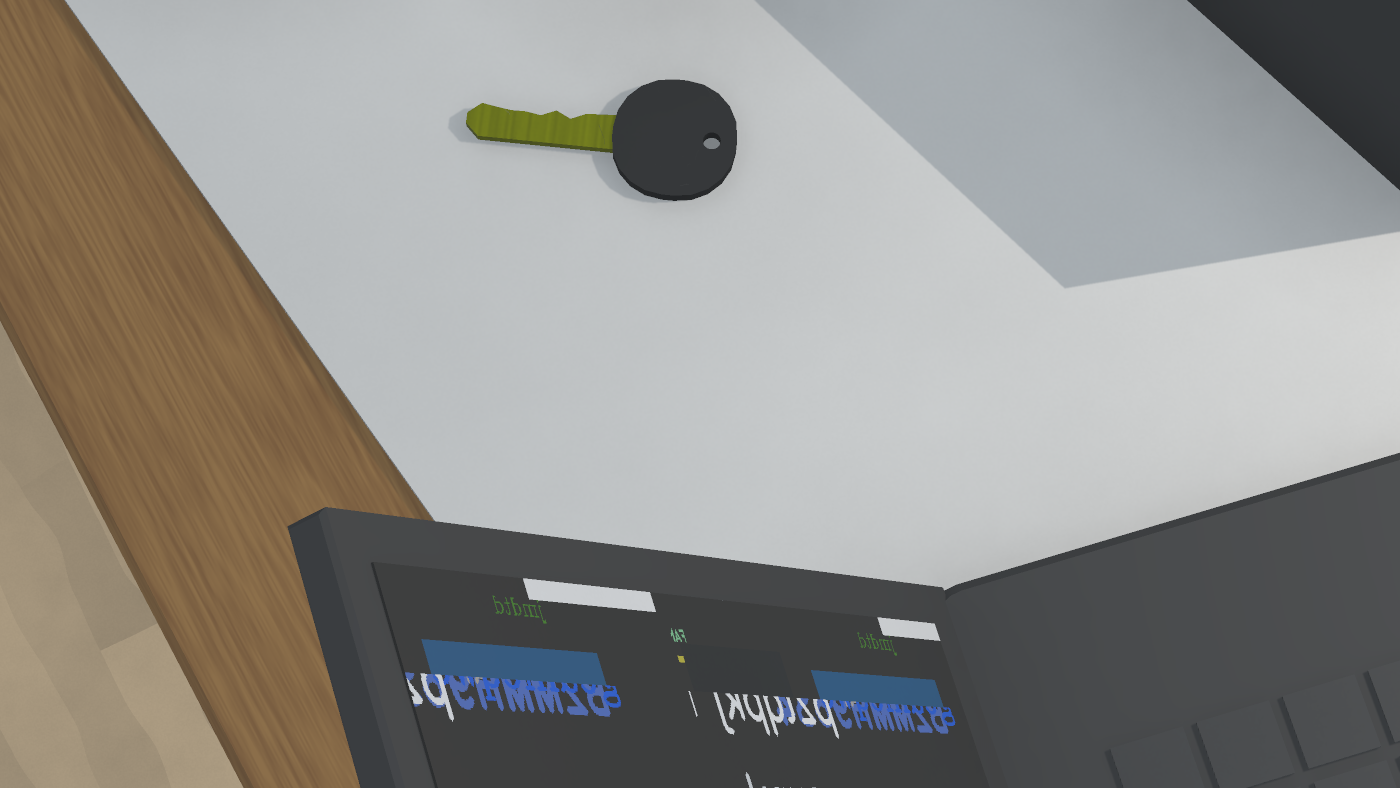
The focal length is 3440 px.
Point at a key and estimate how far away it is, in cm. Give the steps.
Location: (636, 136)
Edges: (488, 140), (736, 140)
Apparent span = 736 - 488 = 248 px
Actual span ≈ 5.5 cm
Distance from the camera = focal length × actual span / apparent span = 3440 × 5.5 / 248 = 76.3 cm
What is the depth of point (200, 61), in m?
0.77
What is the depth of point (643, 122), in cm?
76.6
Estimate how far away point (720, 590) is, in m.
0.64
